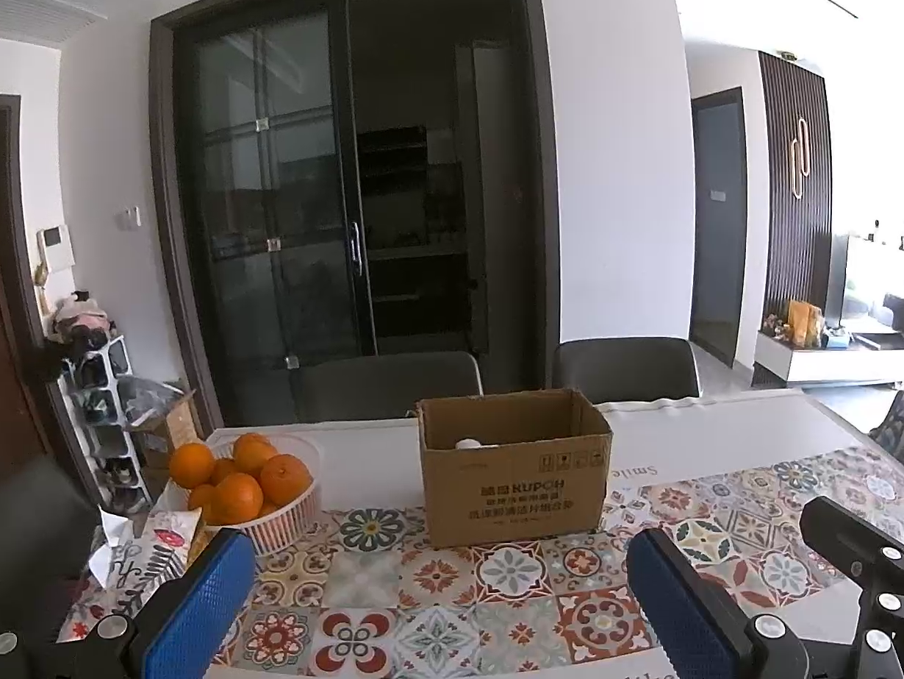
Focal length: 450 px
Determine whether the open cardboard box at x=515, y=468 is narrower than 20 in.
yep
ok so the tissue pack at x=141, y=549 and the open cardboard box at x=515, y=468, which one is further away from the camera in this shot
open cardboard box
